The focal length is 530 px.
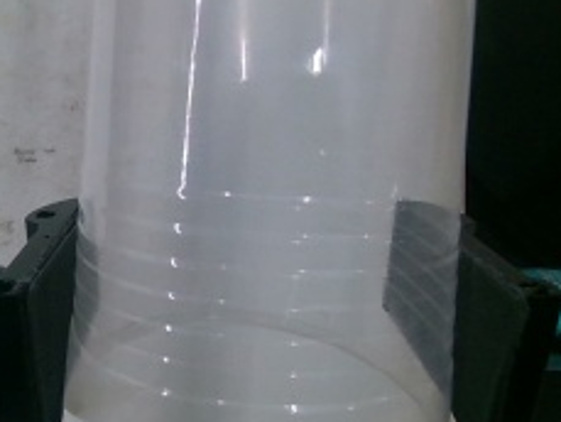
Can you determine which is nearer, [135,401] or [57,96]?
[135,401]

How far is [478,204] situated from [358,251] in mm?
283

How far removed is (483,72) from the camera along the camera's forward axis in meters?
0.340

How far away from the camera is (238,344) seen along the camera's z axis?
0.283 ft

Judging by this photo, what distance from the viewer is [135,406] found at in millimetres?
87

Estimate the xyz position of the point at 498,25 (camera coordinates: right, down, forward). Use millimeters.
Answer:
(127, -109, 341)

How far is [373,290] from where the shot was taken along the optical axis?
0.090m

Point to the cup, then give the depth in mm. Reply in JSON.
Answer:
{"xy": [265, 121], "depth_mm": 86}

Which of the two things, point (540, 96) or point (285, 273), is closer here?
point (285, 273)

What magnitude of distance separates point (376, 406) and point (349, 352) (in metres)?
0.010

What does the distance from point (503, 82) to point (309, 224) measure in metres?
0.293

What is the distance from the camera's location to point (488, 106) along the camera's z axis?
34.1 cm

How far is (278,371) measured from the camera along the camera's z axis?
87 mm

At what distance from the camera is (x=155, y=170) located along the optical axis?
3.49 inches

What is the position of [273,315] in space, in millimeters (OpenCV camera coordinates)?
(-1, 17, 87)

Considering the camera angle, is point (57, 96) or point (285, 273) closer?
point (285, 273)

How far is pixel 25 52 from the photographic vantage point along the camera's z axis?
197 mm

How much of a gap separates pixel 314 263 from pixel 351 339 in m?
0.014
